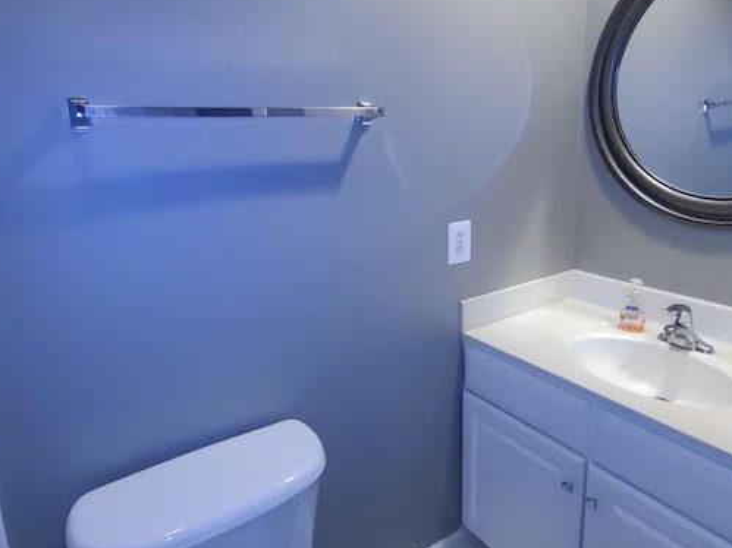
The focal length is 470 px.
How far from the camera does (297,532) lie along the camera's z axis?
108 centimetres

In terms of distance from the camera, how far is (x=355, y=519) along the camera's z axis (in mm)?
1435

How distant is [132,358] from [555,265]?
4.47 feet

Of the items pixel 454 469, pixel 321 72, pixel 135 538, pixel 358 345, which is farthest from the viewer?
pixel 454 469

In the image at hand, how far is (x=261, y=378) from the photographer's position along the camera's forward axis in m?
1.19

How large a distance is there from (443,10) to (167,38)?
713 mm

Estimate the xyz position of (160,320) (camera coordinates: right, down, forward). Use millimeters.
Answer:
(-430, 95, 1042)

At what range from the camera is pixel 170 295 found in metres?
1.04

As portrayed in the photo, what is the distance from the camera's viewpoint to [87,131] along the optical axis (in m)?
0.89

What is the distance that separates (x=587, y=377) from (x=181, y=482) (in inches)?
37.6

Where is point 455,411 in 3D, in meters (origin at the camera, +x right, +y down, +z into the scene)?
(0.30, 0.45, 1.56)

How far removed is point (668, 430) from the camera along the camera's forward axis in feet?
3.15

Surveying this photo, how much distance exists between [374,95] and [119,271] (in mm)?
704

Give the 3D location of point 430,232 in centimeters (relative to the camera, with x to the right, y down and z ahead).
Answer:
(19, -12, 135)

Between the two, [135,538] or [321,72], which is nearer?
[135,538]

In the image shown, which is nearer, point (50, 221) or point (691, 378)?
point (50, 221)

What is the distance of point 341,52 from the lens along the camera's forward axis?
1.11 metres

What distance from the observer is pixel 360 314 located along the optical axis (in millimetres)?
1293

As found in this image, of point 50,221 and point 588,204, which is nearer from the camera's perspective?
point 50,221

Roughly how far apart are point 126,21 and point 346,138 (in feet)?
1.64

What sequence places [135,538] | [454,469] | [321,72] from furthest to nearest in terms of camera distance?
[454,469], [321,72], [135,538]

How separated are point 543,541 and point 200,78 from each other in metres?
1.46

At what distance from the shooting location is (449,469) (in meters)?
1.60
